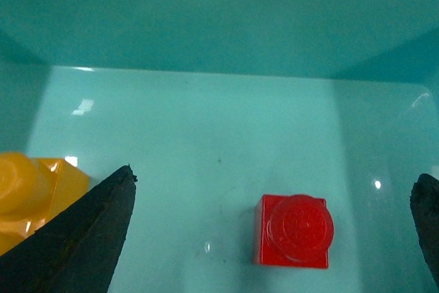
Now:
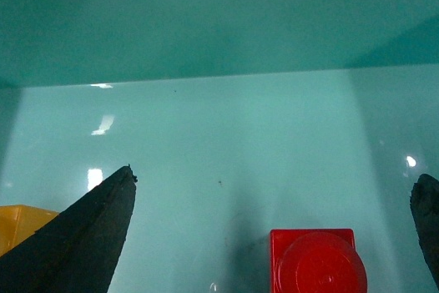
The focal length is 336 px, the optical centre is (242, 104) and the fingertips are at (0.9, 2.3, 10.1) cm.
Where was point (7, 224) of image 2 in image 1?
[52, 173]
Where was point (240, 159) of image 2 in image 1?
[237, 144]
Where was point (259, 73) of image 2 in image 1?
[257, 75]
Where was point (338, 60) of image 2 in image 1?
[324, 72]
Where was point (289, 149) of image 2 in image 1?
[278, 139]
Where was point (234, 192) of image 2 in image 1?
[230, 170]
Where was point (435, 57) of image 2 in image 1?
[402, 77]
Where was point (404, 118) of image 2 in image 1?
[374, 124]
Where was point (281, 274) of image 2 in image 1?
[271, 223]
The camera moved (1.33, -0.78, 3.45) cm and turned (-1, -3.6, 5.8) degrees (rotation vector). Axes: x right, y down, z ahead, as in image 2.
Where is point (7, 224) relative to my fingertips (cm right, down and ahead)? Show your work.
In image 1: (52, 173)
Lens distortion: small
Corrected for the turn = (52, 173) rotated by (1, 3.6, -5.8) degrees = (87, 182)
Disparity in x = 87 - 7 = 80 px
Pixels from centre = 87 - 242 = -155 px
Depth = (focal length * move right - pixels from centre * move ahead) / disparity = (336 * 1.33 - (-155) * 3.45) / 80 = (446.88 - (-534.75)) / 80 = 981.63 / 80 = 12.3 cm
Right of the camera = (x - centre x) * depth / focal length = (7 - 242) * 12.3 / 336 = -8.6 cm
Down from the camera = (y - centre y) * depth / focal length = (224 - 104) * 12.3 / 336 = 4.4 cm
From the fingertips = (right, down, depth) - fingertips = (-8.6, 4.4, 12.3) - (0.9, 2.3, 10.1) = (-9.5, 2.1, 2.2) cm
Would the fingertips close on that exact spot? no
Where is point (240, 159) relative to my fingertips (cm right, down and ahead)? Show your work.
In image 1: (237, 144)
Lens distortion: small
Corrected for the turn = (237, 144) rotated by (1, 3.6, -5.8) degrees = (262, 137)
Disparity in x = 262 - 240 = 22 px
Pixels from centre = 262 - 242 = 20 px
Depth = (focal length * move right - pixels from centre * move ahead) / disparity = (336 * 1.33 - 20 * 3.45) / 22 = (446.88 - 69) / 22 = 377.88 / 22 = 17.2 cm
Right of the camera = (x - centre x) * depth / focal length = (240 - 242) * 17.2 / 336 = -0.1 cm
Down from the camera = (y - centre y) * depth / focal length = (159 - 104) * 17.2 / 336 = 2.8 cm
From the fingertips = (right, down, depth) - fingertips = (-0.1, 2.8, 17.2) - (0.9, 2.3, 10.1) = (-1.0, 0.5, 7.1) cm
Would the fingertips close on that exact spot? no
